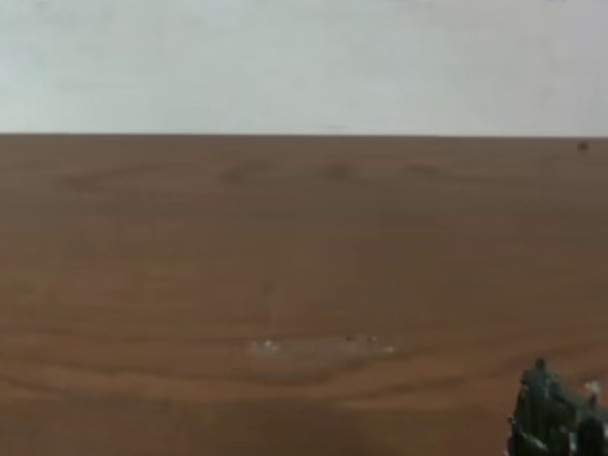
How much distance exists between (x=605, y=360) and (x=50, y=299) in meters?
0.324

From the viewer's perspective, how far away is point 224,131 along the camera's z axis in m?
0.608

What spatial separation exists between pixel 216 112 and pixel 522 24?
282mm

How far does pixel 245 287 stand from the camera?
0.406m

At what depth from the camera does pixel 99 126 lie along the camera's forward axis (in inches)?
23.18

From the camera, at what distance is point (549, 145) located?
2.084 ft

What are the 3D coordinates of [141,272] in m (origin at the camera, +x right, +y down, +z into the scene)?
(-0.110, 0.030, 0.410)

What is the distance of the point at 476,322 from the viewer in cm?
39.9

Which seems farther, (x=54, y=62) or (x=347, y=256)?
(x=54, y=62)

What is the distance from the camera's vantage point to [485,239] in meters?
0.482

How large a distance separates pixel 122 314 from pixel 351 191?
23.2cm

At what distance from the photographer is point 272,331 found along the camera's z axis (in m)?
0.372

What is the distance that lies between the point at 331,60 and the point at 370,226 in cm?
18.4

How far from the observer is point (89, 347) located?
345 mm

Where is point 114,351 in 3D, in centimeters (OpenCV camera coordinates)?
(-10.8, 7.1, 34.4)

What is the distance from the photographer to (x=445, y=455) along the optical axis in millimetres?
311

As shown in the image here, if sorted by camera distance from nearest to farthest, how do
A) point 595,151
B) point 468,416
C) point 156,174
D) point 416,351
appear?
point 468,416, point 416,351, point 156,174, point 595,151

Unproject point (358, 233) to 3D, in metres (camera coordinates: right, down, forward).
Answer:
(0.038, 0.004, 0.474)

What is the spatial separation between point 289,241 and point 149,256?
102 mm

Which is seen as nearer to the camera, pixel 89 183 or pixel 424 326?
pixel 424 326

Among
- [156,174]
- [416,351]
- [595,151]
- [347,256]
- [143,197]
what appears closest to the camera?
[416,351]

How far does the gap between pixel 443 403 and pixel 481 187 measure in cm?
25.7

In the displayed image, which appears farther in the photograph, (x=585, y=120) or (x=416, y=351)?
(x=585, y=120)
